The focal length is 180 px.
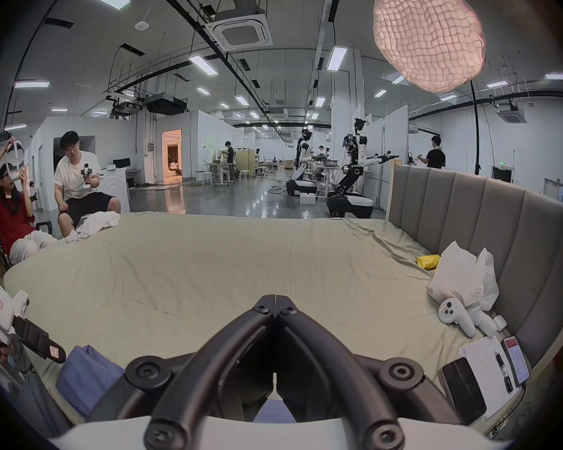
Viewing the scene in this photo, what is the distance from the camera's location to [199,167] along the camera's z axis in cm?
611.0

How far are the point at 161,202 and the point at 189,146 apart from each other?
3.39 m

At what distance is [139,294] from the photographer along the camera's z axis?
377 mm

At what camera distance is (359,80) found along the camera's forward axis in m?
4.32

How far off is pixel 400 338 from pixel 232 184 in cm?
577.1

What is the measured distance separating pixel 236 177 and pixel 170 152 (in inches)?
121.26

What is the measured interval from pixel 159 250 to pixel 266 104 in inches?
298.97

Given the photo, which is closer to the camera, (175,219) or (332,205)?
(175,219)

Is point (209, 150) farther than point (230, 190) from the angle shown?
Yes

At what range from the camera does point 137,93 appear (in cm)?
403.7

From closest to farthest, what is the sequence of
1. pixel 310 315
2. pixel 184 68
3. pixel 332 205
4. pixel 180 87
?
1. pixel 310 315
2. pixel 332 205
3. pixel 184 68
4. pixel 180 87

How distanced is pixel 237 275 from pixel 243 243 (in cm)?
21.7

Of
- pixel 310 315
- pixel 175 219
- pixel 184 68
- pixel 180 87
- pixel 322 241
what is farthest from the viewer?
pixel 180 87

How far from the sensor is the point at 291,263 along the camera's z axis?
591mm

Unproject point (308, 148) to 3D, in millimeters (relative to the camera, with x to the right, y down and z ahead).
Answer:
(587, -1650, 3740)

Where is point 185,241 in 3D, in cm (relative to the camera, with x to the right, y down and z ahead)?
(-40.0, 7.3, 70.0)

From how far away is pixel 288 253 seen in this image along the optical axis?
655 mm

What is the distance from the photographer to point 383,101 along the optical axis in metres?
5.19

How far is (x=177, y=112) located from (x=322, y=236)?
7.54m

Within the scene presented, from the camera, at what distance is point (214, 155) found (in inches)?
258.86

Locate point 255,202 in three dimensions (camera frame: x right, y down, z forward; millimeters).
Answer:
(-511, -452, 3606)

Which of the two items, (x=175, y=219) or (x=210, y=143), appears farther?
(x=210, y=143)

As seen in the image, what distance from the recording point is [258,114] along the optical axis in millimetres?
6339
